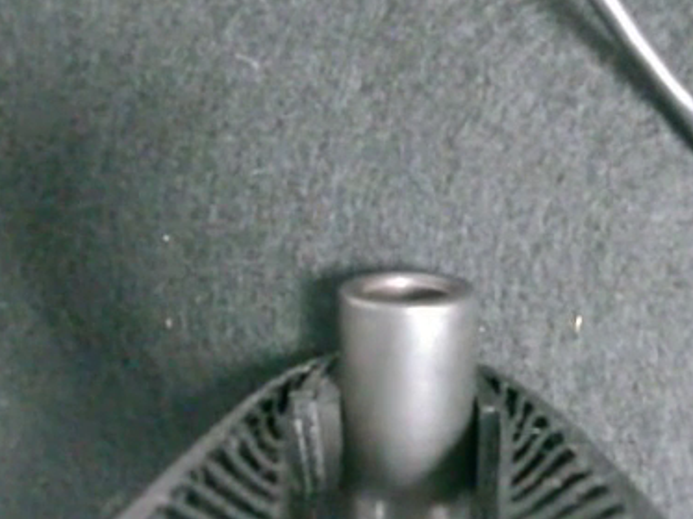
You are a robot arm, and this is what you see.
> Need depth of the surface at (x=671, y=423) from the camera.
The surface at (x=671, y=423) sits about 121 mm away.
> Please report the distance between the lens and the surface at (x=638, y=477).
That's 122 mm.
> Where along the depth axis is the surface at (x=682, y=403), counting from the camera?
About 121 mm.
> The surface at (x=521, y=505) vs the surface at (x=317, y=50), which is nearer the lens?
The surface at (x=521, y=505).
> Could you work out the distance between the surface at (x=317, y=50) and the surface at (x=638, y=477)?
About 83 mm.
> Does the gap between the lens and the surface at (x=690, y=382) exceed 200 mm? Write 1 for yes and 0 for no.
0
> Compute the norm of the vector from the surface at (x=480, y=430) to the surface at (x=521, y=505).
Around 20 mm, point to point.
